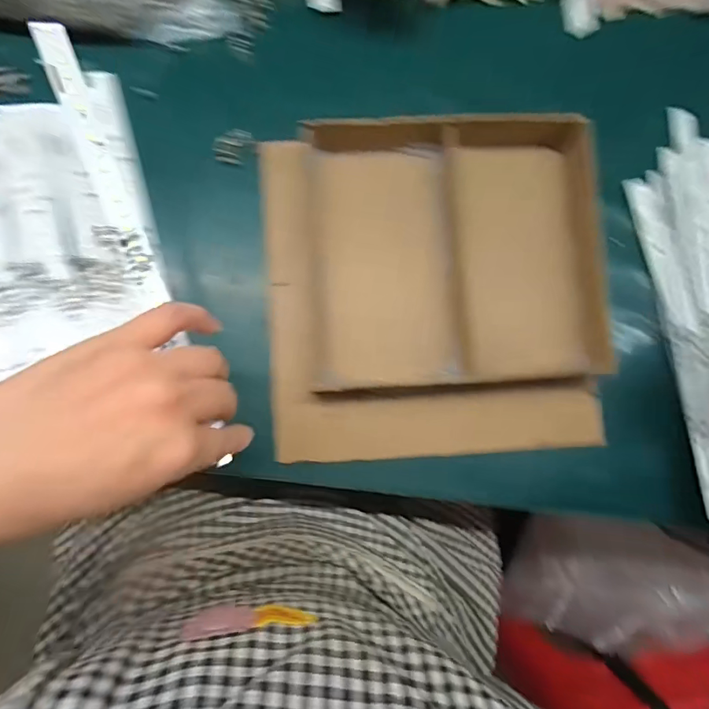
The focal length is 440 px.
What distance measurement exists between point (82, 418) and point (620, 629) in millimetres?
629

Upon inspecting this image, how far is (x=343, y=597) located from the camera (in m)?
0.342

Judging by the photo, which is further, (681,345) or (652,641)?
(652,641)

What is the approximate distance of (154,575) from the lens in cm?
34.3

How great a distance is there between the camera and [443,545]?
44.9cm

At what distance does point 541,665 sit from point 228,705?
3.024 feet

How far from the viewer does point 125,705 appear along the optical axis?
19.1 cm

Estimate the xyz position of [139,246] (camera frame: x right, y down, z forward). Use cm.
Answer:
(-13.3, -6.7, 27.4)

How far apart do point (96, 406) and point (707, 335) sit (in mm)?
429

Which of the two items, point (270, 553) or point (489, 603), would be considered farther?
point (489, 603)

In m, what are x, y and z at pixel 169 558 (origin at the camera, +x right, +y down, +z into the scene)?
(-0.147, 0.163, 0.354)

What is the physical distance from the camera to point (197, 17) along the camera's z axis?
37.4cm

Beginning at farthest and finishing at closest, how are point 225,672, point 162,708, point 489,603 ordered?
point 489,603, point 225,672, point 162,708

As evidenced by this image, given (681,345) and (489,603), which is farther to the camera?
(489,603)

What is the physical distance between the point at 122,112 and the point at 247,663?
411mm

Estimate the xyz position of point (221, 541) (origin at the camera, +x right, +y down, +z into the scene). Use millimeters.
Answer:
(-110, 156, 370)

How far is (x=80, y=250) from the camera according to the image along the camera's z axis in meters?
0.345

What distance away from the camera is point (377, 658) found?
0.764 feet

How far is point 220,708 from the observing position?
0.190 m

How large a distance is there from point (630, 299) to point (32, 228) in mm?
489

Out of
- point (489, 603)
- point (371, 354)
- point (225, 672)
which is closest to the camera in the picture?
point (225, 672)

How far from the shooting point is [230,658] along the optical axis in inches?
8.65

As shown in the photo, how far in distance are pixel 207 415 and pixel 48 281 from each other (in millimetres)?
216
